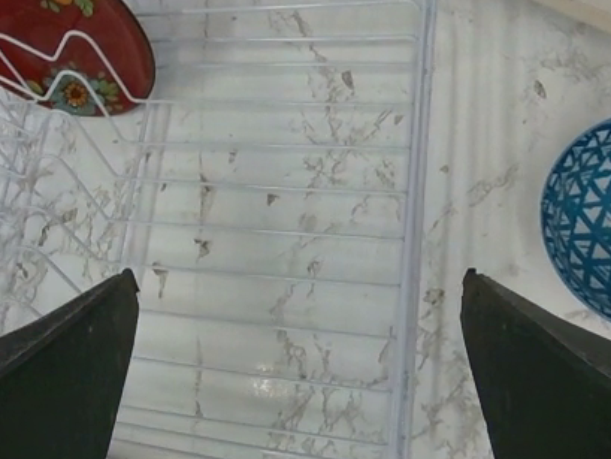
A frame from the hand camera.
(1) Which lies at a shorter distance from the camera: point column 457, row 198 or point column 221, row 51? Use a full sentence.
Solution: Looking at point column 457, row 198 and point column 221, row 51, what sits nearer the lens is point column 457, row 198.
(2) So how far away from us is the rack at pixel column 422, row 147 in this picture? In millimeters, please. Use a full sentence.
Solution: The depth of the rack at pixel column 422, row 147 is 386 mm.
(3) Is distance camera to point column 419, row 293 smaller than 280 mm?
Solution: No
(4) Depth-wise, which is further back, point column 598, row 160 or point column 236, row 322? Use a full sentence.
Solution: For point column 598, row 160 versus point column 236, row 322, the deeper object is point column 236, row 322.
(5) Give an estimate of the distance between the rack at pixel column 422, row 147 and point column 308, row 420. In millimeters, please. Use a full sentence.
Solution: Measured in 3D, the distance from the rack at pixel column 422, row 147 to point column 308, row 420 is 190 mm.
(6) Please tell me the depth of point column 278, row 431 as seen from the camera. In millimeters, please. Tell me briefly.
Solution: Point column 278, row 431 is at a depth of 369 mm.
